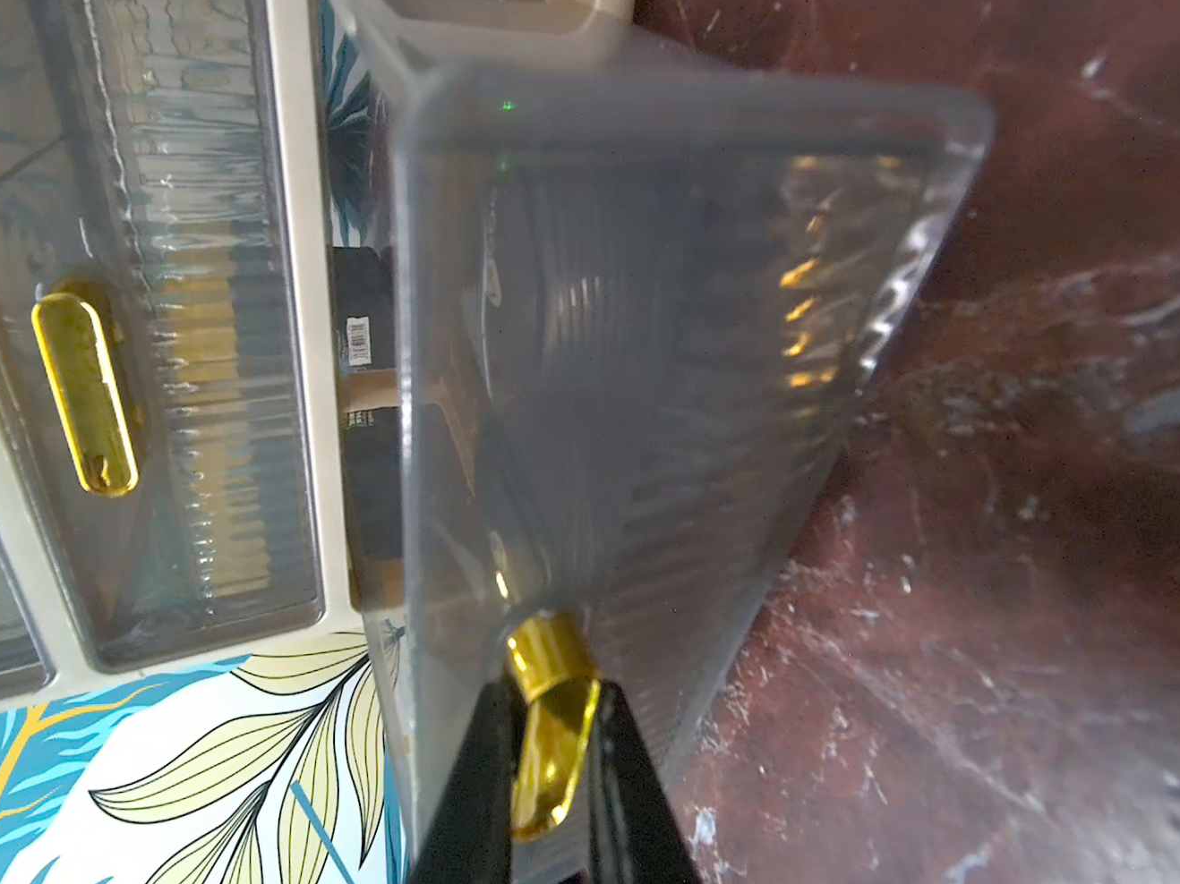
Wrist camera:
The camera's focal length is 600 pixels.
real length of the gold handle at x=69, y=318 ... 5.7cm.
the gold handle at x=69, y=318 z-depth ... 14.4cm.
